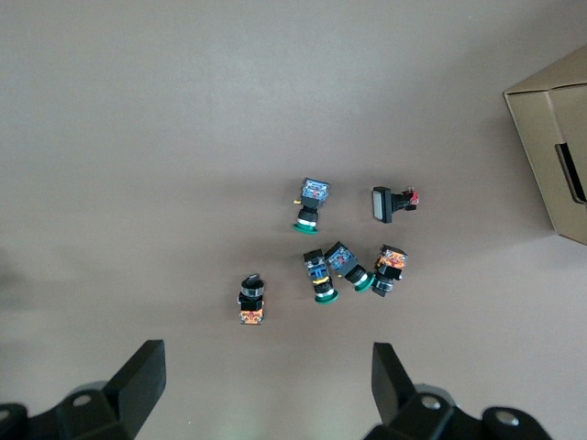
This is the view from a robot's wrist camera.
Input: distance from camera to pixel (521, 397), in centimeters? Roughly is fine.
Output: 64 centimeters
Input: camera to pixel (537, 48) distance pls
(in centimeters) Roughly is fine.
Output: 50 centimeters
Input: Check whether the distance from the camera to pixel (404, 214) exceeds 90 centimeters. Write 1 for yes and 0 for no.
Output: 0
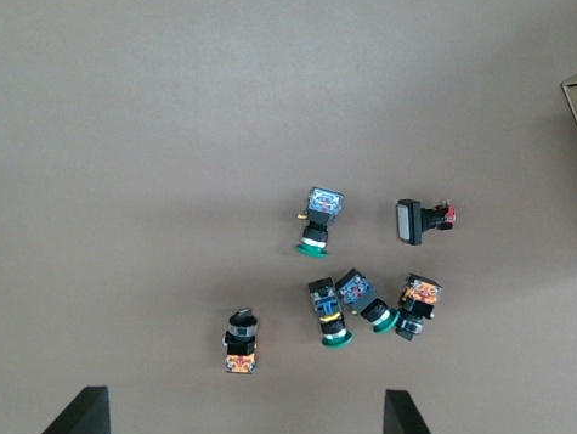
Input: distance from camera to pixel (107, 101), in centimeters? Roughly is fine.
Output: 54 centimeters
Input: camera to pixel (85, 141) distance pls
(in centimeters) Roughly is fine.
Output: 54 centimeters
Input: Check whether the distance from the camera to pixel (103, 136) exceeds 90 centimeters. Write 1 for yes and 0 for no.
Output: 0
